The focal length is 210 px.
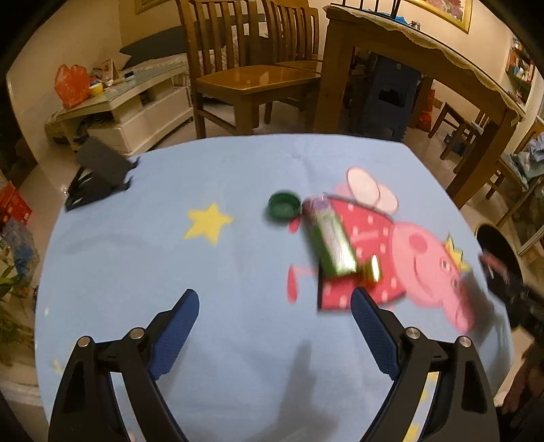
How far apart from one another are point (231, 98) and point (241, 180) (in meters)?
0.501

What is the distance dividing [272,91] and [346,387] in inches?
29.30

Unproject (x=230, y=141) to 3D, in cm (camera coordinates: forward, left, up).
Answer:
(28.0, 6.3, 13.6)

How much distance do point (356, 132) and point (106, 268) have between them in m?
1.465

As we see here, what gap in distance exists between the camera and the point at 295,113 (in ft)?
4.263

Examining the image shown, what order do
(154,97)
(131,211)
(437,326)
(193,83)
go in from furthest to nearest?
(154,97) → (193,83) → (131,211) → (437,326)

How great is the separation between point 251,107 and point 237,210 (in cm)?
52.5

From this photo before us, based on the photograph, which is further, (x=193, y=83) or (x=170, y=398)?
(x=193, y=83)

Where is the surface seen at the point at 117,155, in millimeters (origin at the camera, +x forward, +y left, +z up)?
(232, 234, 119)

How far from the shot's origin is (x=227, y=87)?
527 mm

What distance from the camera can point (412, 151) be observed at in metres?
1.205

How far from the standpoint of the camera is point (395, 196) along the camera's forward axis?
234 millimetres

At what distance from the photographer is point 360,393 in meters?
0.115

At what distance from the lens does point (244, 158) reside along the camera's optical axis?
10.09 inches

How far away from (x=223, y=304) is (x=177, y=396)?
9.0 cm

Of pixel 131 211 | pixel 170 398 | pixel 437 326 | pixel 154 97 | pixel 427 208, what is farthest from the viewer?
pixel 154 97

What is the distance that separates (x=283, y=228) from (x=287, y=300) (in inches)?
2.77

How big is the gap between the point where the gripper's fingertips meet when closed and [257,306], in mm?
38

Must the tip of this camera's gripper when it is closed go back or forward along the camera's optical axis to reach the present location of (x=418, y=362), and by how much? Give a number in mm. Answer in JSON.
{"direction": "back", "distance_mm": 81}

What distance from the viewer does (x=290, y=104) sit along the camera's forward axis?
87.4cm

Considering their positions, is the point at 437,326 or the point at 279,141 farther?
the point at 279,141

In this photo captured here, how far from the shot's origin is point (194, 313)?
0.103 meters

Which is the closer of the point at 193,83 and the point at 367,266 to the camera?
the point at 367,266

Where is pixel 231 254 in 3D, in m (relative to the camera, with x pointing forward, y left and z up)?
(0.184, 0.038, -0.018)

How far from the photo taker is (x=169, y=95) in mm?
950

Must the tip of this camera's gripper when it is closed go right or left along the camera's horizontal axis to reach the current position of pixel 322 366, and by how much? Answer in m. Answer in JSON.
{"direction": "right", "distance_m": 0.038}

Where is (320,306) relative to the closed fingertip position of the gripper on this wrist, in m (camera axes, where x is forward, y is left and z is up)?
(0.029, -0.038, -0.023)
